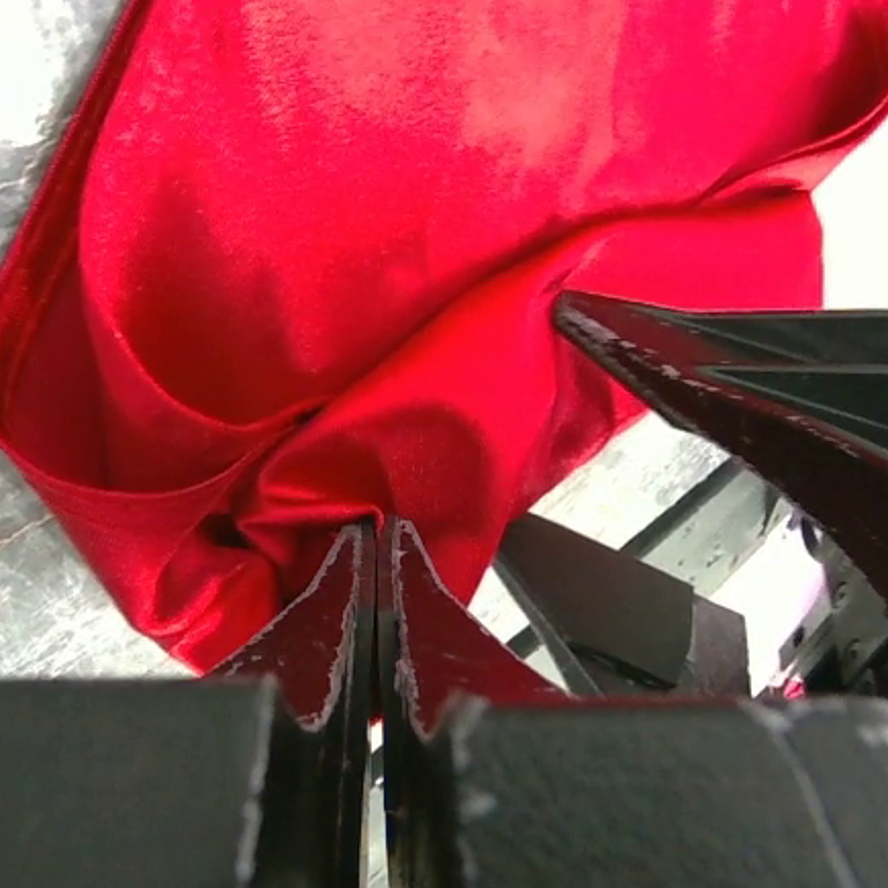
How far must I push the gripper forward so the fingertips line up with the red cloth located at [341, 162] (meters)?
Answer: 0.037 meters
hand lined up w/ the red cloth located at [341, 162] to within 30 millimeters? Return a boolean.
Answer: false
